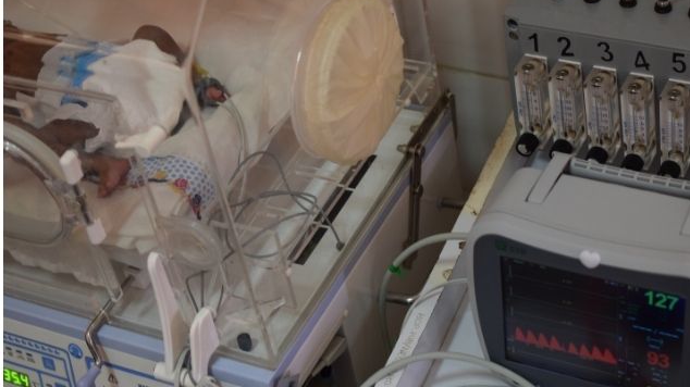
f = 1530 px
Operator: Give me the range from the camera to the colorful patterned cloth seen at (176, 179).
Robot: Measured from the camera, the colorful patterned cloth seen at (176, 179) is 1.68 m away.
